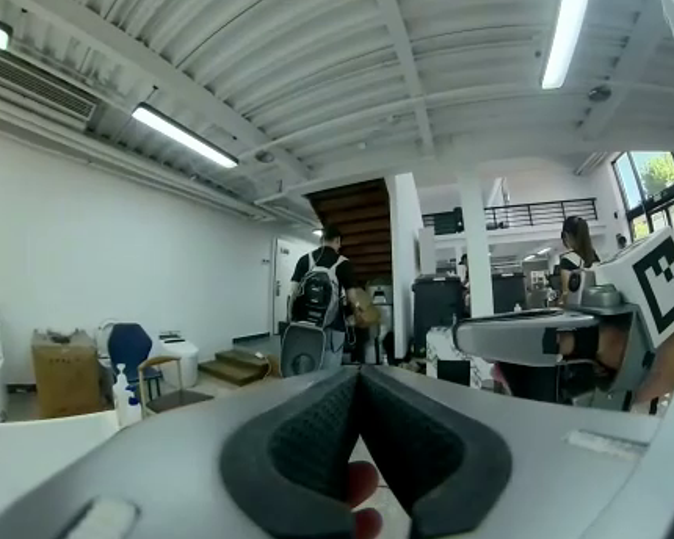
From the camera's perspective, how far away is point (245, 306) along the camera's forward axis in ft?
13.685

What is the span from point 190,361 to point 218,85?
2.897 meters

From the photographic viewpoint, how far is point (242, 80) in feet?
5.179

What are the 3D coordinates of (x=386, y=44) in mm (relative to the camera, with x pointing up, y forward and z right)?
(1599, 1230, 314)

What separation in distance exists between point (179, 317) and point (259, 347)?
4.755 feet

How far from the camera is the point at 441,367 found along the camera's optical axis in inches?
68.41

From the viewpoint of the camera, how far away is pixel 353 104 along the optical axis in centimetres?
188.2

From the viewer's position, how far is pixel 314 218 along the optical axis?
4.680 meters

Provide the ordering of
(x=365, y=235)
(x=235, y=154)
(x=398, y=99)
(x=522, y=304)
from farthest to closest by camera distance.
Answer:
(x=365, y=235)
(x=235, y=154)
(x=522, y=304)
(x=398, y=99)

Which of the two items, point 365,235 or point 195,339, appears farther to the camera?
point 365,235

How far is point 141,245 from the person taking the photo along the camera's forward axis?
261.1 cm

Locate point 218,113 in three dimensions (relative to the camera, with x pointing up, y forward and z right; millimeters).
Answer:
(1392, 1799, -1117)

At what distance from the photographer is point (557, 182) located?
549.0 cm

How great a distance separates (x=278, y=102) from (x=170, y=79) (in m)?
0.956

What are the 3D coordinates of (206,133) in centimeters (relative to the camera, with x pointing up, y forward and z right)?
(147.5, 224.7, -149.9)

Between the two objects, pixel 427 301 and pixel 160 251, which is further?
pixel 160 251

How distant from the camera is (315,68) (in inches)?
58.50

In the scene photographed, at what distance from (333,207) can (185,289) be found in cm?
254.5

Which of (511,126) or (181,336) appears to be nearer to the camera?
(511,126)

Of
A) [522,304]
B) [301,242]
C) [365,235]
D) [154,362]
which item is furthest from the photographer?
[301,242]

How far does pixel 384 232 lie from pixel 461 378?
2.722 m

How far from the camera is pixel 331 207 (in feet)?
12.198

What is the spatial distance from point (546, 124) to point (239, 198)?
14.830ft
